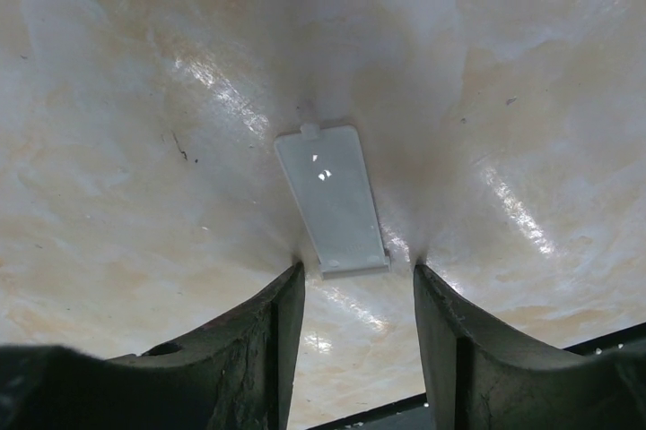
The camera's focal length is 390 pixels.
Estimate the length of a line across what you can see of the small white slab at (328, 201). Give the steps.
Actual size ≈ 2.4 cm
Edge pixels: (300, 209), (369, 191)
Size in pixels = √((369 − 300)² + (209 − 191)²) = 71 px
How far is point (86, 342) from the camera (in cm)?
18.5
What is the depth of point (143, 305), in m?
0.164
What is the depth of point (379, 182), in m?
0.120
